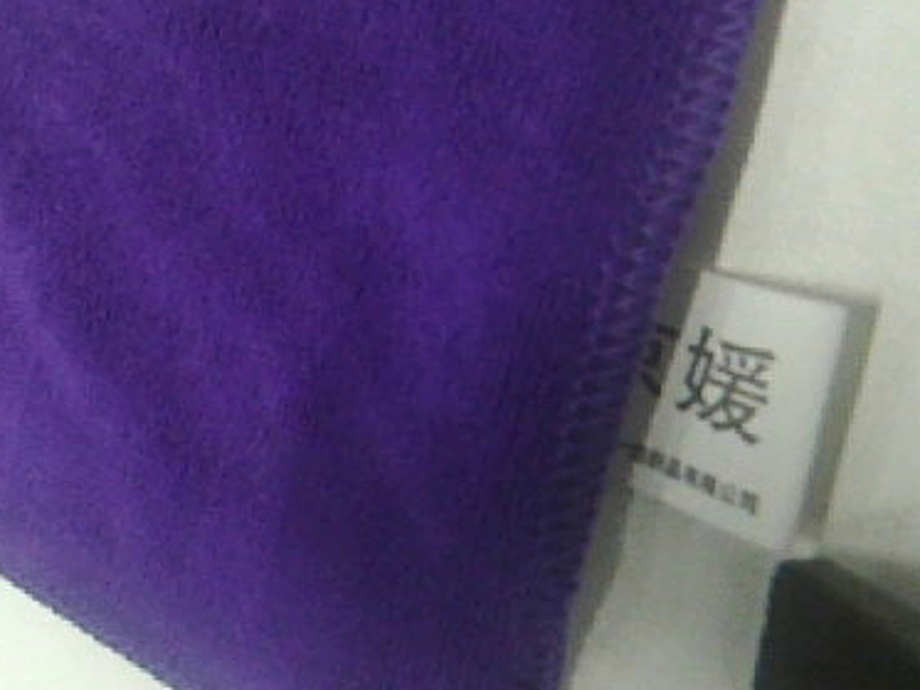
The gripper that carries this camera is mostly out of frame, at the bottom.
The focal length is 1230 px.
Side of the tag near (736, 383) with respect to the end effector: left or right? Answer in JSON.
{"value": "right"}
